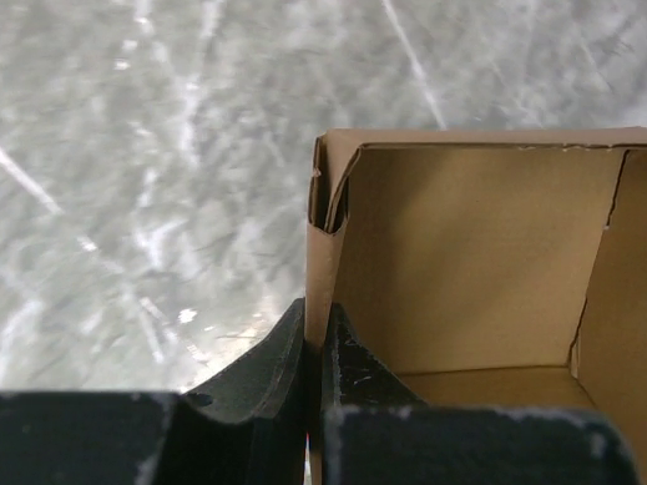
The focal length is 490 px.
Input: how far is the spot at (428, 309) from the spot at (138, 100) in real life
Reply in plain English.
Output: The spot at (138, 100) and the spot at (428, 309) are 16.2 cm apart.
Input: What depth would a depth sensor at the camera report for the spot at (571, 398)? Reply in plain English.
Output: The spot at (571, 398) has a depth from the camera of 18.3 cm.
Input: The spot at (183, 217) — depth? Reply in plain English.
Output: From the viewpoint of this photo, the spot at (183, 217) is 22.2 cm away.
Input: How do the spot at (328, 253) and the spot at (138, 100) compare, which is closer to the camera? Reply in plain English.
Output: The nearer to the camera, of the spot at (328, 253) and the spot at (138, 100), is the spot at (328, 253).
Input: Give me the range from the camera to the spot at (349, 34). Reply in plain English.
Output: The spot at (349, 34) lies at roughly 22.8 cm from the camera.
